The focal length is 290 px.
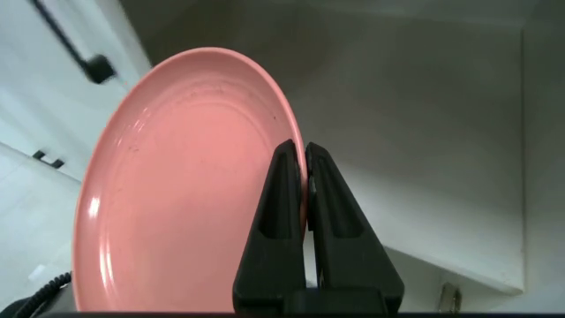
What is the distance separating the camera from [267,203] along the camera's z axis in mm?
89

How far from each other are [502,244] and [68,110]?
54.1cm

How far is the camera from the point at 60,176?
94.0 centimetres

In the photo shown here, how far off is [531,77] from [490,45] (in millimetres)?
88

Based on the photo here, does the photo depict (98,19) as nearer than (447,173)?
Yes

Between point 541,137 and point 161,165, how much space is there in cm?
36.5

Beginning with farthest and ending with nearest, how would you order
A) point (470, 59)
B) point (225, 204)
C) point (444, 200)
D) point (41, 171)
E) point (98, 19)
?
point (41, 171) → point (470, 59) → point (444, 200) → point (98, 19) → point (225, 204)

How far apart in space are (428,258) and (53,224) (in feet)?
3.257

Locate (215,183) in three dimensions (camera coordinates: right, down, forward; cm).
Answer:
(-3.4, 1.2, 15.2)

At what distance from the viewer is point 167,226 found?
165 millimetres

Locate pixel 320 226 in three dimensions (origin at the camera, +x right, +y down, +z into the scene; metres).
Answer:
(0.011, 0.019, 0.085)

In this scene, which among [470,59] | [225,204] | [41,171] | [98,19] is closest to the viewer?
[225,204]

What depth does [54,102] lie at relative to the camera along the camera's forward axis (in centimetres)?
39.7

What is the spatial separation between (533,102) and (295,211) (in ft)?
1.290

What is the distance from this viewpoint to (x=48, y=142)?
2.125 ft

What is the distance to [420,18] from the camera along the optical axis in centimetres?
48.4

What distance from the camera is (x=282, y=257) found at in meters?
0.072

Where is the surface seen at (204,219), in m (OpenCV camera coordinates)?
(-0.041, 0.031, 0.153)

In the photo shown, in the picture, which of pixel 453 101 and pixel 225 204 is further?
pixel 453 101

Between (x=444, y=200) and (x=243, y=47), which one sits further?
(x=243, y=47)

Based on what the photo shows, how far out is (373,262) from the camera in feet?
0.237

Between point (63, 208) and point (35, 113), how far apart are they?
1.647 feet

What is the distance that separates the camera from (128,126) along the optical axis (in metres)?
0.183
